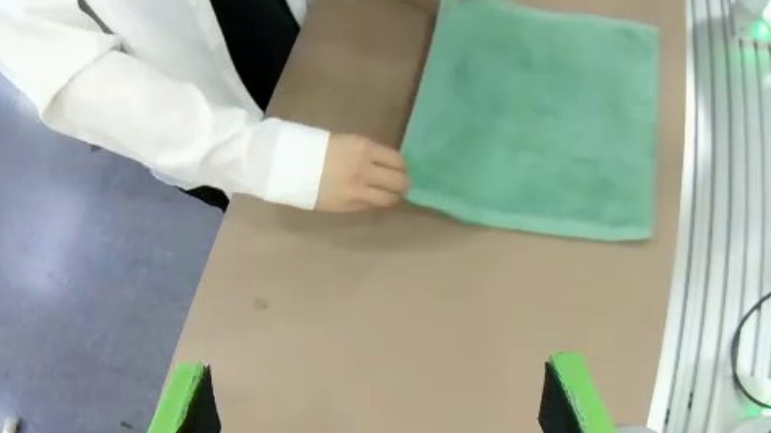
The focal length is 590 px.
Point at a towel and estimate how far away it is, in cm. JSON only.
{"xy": [535, 113], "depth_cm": 76.8}
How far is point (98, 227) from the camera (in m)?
2.015
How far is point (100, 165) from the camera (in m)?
2.128
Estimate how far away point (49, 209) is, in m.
2.116
